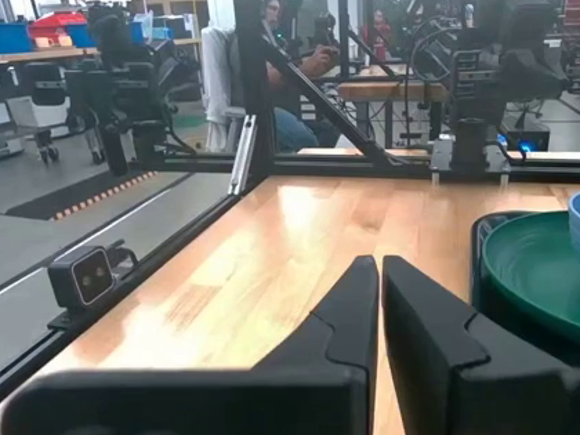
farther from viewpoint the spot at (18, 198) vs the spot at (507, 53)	spot at (18, 198)
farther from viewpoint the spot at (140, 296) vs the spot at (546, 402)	spot at (140, 296)
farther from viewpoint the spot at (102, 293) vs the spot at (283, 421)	spot at (102, 293)
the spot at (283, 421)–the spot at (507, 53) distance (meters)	0.586
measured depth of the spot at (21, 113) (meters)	4.074
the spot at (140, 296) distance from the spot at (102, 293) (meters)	0.035
